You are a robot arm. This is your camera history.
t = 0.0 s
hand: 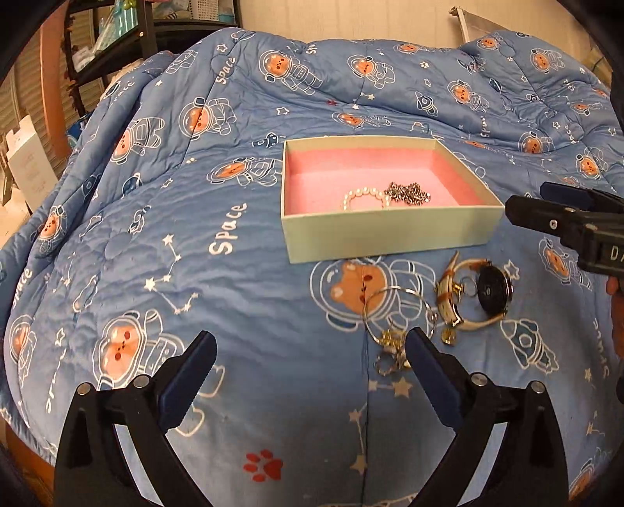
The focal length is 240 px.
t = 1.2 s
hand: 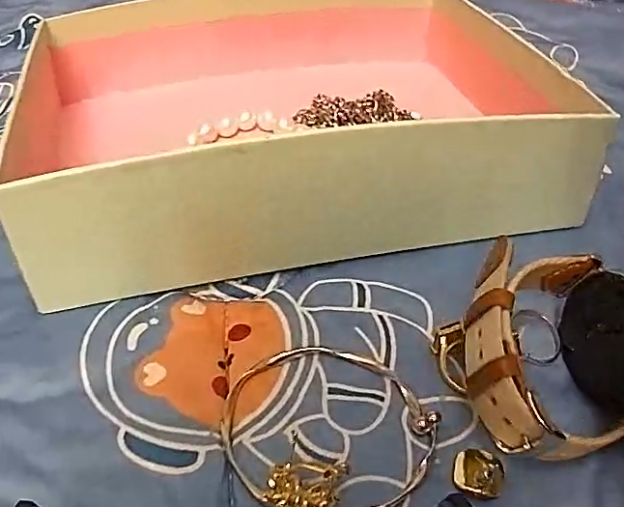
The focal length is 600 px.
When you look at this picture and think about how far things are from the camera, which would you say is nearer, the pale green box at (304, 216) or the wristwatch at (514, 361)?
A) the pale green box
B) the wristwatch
B
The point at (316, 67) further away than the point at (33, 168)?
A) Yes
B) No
A
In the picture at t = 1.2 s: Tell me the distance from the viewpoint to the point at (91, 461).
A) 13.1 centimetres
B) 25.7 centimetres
A
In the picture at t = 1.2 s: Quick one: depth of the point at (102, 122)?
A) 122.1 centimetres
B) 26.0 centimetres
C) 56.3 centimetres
B
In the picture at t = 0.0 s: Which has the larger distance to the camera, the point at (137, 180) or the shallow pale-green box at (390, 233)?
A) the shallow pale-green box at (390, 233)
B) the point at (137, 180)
B
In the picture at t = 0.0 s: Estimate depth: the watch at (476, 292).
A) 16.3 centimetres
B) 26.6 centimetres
A
